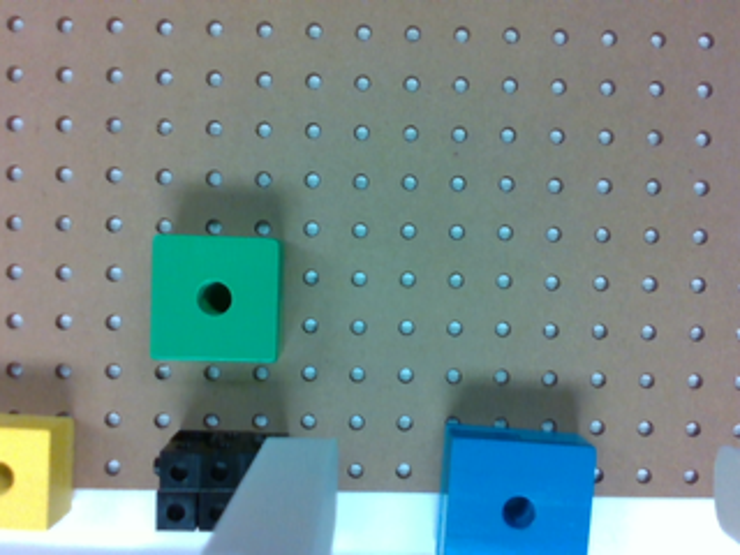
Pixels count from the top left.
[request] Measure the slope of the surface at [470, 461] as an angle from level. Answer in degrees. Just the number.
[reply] 1
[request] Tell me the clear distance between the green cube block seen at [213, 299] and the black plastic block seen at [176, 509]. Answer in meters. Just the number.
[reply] 0.061
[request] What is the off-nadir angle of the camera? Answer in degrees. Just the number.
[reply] 2
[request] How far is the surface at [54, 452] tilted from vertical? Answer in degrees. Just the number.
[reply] 4
